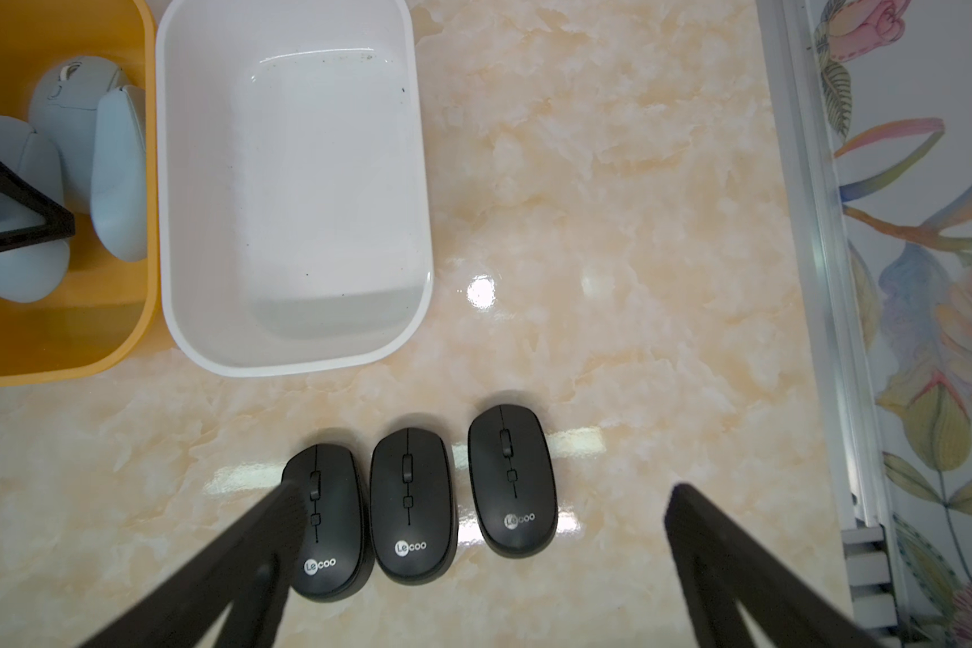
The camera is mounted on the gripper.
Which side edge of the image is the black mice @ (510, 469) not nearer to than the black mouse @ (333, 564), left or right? Left.
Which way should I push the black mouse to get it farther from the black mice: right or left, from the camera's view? Left.
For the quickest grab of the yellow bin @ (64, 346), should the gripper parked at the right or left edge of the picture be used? Left.
